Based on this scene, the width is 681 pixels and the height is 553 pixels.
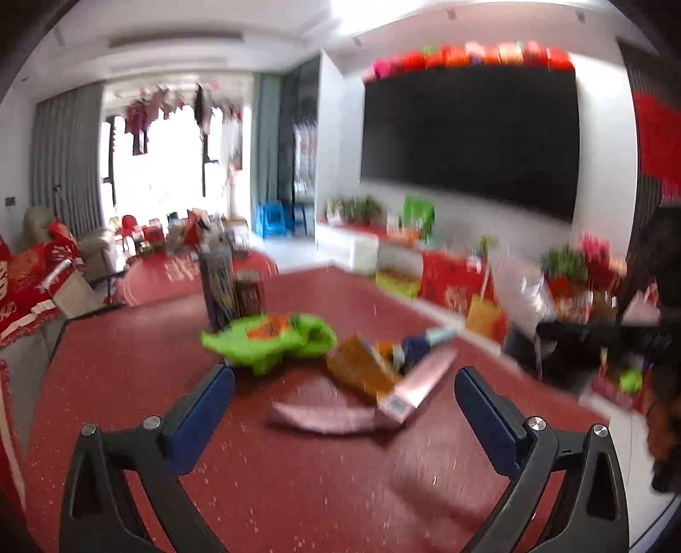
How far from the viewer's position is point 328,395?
0.285m

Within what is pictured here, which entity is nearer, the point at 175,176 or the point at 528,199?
the point at 528,199

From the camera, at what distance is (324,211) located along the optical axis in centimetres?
271.6

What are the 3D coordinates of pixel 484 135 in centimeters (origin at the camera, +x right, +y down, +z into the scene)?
(92.9, -103.1, 132.1)

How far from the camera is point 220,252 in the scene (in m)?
0.312

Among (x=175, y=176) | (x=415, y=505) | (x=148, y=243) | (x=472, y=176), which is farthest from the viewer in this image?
(x=175, y=176)

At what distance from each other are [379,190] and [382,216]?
0.240 meters

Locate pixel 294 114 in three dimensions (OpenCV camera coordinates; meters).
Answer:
(-0.572, -2.088, 2.554)

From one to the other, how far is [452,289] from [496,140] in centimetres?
103.9

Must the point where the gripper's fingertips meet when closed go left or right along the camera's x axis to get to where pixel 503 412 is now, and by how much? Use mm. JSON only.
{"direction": "right", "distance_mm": 53}

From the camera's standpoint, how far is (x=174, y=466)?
0.052 metres

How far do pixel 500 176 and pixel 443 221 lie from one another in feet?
2.012

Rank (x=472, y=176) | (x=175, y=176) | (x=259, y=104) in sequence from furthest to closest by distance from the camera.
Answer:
(x=175, y=176), (x=259, y=104), (x=472, y=176)

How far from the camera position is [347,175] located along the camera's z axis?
99.06 inches

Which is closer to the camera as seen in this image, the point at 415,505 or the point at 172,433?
the point at 172,433

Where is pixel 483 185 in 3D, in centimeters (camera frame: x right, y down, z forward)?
(92.3, -69.7, 145.2)

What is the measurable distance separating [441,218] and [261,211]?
6.844ft

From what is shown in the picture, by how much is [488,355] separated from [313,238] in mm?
2643

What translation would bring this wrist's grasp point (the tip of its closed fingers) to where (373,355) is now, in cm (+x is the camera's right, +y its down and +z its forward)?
(3.3, 3.4, 14.7)

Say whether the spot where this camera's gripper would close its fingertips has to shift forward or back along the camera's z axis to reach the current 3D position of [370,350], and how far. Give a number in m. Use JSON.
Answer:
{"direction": "forward", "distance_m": 0.150}

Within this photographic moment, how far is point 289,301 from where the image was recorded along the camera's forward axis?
49.7cm

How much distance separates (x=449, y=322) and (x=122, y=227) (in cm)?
370.7

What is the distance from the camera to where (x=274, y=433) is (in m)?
0.230

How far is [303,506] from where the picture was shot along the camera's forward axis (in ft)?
0.525

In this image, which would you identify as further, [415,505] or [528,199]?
[528,199]

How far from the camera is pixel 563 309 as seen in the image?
3.232 feet

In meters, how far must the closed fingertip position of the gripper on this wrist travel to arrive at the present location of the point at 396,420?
0.133
